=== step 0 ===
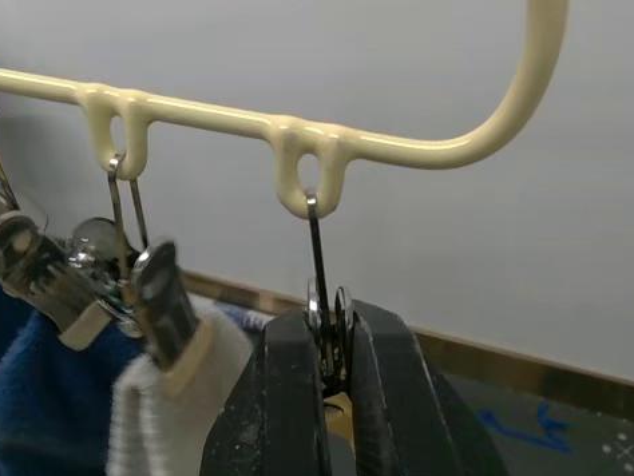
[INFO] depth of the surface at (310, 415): 6.5 cm
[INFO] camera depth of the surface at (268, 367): 7.5 cm
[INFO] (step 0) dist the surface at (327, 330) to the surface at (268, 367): 2.3 cm
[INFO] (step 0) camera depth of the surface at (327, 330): 9.5 cm
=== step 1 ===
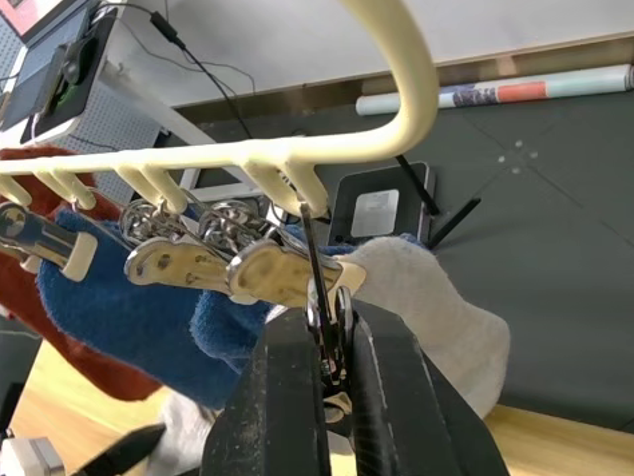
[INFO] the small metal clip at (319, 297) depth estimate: 9.6 cm
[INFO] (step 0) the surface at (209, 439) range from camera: 6.6 cm
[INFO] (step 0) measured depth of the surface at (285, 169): 10.6 cm
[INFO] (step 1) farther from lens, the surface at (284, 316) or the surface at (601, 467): the surface at (601, 467)
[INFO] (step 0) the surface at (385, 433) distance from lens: 6.5 cm
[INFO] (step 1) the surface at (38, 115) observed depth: 106.0 cm
